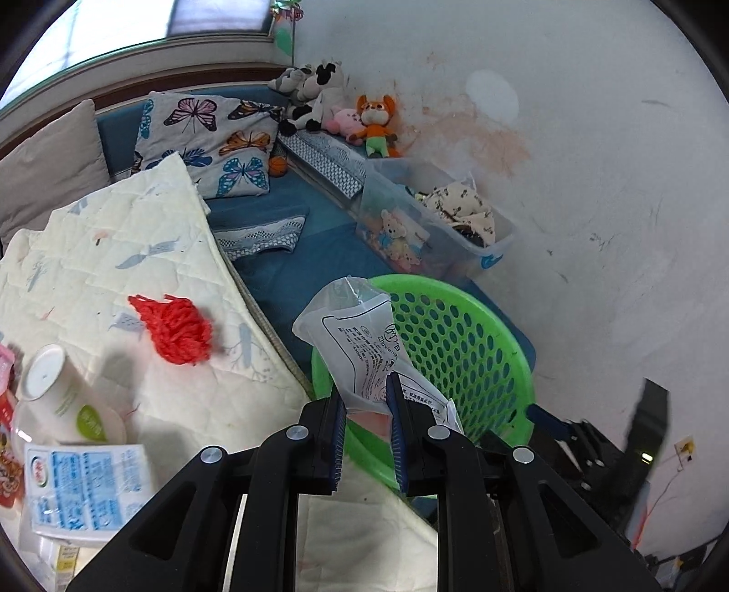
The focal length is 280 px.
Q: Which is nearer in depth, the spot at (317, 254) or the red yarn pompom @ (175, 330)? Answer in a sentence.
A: Between the red yarn pompom @ (175, 330) and the spot at (317, 254), the nearer to the camera turns out to be the red yarn pompom @ (175, 330).
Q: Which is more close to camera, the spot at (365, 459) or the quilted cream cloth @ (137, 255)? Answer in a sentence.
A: From the camera's viewpoint, the closer of the spot at (365, 459) and the quilted cream cloth @ (137, 255) is the spot at (365, 459).
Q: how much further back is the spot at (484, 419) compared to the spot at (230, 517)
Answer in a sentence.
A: The depth of the spot at (484, 419) exceeds that of the spot at (230, 517) by 29.1 cm.
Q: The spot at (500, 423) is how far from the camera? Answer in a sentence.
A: Measured from the camera, the spot at (500, 423) is 30.7 cm away.
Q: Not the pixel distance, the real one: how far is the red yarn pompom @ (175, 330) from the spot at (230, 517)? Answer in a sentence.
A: The estimated distance from the spot at (230, 517) to the red yarn pompom @ (175, 330) is 16.9 cm.
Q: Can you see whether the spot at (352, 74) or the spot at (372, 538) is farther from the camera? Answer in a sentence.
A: Looking at the spot at (352, 74) and the spot at (372, 538), the one further back is the spot at (352, 74).
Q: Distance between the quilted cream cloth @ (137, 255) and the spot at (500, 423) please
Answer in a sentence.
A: The quilted cream cloth @ (137, 255) and the spot at (500, 423) are 50.5 cm apart.
